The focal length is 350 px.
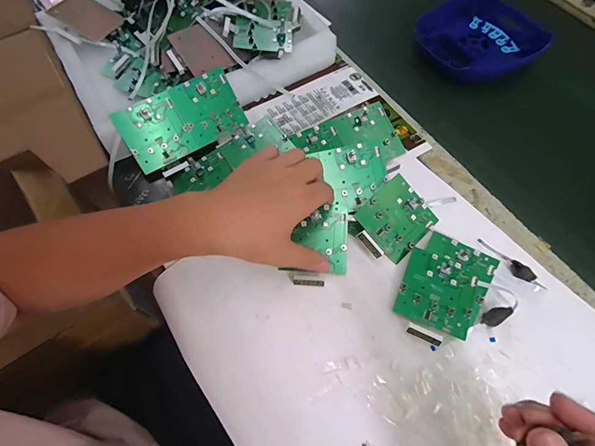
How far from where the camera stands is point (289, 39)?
18.86 inches

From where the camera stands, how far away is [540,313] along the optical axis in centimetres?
36.6

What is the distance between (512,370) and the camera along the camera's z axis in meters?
0.34

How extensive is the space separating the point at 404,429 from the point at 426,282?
0.469 ft

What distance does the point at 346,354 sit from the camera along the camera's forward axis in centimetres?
34.8

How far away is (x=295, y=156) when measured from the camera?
36.1 centimetres

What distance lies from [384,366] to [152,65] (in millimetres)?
483

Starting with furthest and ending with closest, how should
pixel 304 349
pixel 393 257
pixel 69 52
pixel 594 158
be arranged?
pixel 594 158 > pixel 69 52 > pixel 393 257 > pixel 304 349

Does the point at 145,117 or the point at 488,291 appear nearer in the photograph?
the point at 488,291

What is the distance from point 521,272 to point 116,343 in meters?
0.54

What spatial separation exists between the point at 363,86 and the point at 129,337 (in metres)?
0.51

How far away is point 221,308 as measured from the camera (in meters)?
0.36

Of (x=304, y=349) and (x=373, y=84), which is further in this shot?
(x=373, y=84)

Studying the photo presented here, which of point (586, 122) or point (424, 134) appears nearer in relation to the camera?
point (424, 134)

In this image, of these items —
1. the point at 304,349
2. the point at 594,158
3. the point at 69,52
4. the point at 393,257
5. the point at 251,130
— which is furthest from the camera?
the point at 594,158

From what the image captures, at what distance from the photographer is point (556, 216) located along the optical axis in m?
0.66

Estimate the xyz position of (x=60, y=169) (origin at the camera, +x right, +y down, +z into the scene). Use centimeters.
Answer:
(-55.2, -12.5, 80.8)

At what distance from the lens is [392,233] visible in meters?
0.40

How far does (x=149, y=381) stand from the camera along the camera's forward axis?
0.51 metres

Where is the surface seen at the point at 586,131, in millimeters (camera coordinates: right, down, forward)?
(497, -158, 596)

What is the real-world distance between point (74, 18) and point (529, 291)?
2.305ft

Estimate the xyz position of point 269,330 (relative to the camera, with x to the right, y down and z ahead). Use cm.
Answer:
(-2.9, 11.0, 35.5)

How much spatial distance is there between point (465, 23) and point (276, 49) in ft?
1.12
